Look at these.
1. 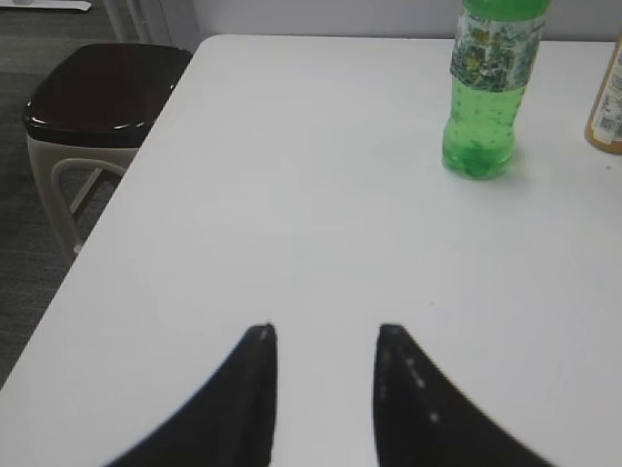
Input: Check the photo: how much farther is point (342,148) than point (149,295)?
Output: 10.1 centimeters, approximately.
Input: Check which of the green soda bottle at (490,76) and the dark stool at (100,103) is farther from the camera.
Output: Probably the dark stool.
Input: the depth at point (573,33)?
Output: Somewhere near 60.5 centimeters.
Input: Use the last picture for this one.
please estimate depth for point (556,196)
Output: It's about 45.6 centimeters away.
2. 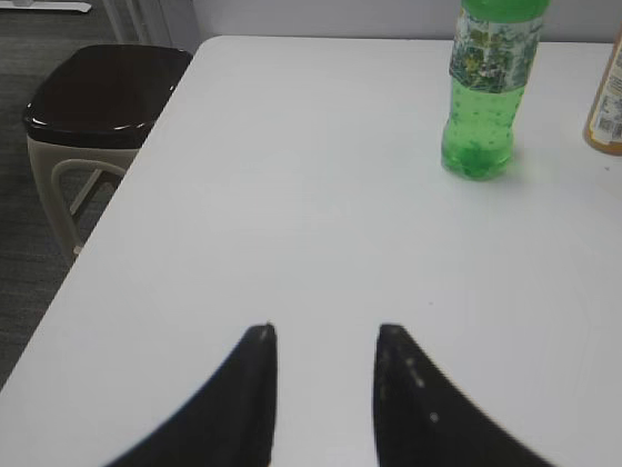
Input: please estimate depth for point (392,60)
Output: It's 61.0 centimeters away.
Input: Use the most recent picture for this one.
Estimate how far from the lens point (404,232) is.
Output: Roughly 44.0 centimeters from the viewpoint.
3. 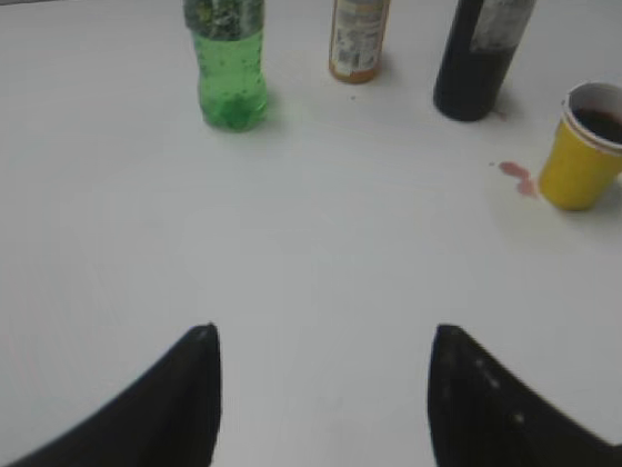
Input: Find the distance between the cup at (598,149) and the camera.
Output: It's about 38.3 centimeters away.
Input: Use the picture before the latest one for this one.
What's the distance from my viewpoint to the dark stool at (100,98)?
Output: Around 87.5 centimeters.
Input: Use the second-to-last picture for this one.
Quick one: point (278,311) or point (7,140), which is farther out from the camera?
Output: The more distant is point (7,140).
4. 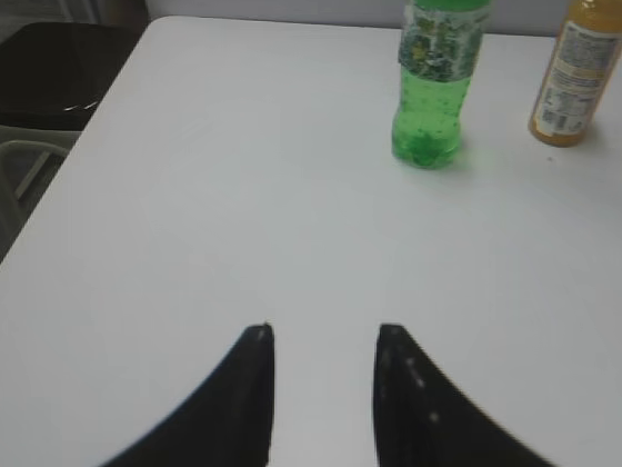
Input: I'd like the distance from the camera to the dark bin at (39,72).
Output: 85.2 centimeters, roughly.
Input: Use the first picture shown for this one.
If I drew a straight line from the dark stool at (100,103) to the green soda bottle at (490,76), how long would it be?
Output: Close to 66.2 centimeters.
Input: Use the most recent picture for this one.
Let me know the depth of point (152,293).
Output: Close to 39.4 centimeters.
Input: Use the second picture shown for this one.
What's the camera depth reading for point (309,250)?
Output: About 43.3 centimeters.
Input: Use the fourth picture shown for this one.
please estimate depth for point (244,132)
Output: About 51.1 centimeters.
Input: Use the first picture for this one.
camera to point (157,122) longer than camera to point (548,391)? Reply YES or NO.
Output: YES
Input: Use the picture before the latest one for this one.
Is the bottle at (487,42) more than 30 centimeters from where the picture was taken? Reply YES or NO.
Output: YES
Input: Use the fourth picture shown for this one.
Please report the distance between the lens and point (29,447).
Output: I'd say 32.4 centimeters.
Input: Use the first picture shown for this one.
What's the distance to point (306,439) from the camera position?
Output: About 33.4 centimeters.
